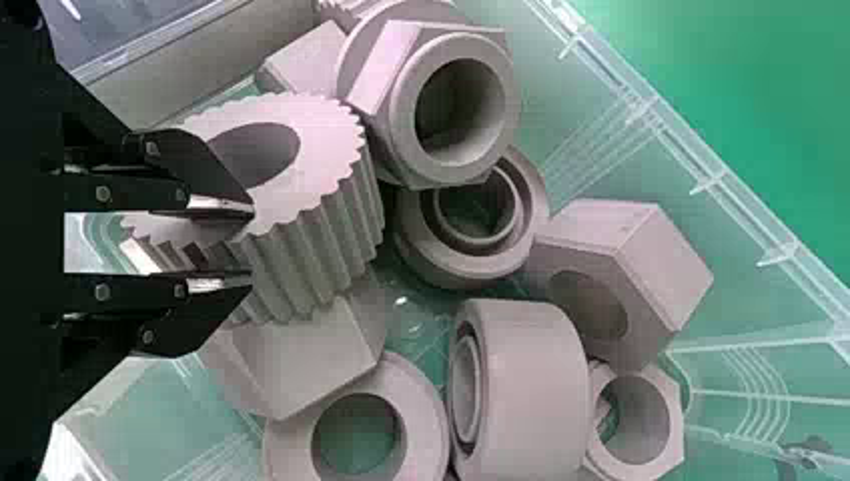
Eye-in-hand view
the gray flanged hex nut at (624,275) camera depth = 20.0 cm
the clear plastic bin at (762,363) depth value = 24.7 cm
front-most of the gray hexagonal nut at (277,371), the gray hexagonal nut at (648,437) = the gray hexagonal nut at (277,371)
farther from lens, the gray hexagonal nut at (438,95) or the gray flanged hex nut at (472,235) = the gray flanged hex nut
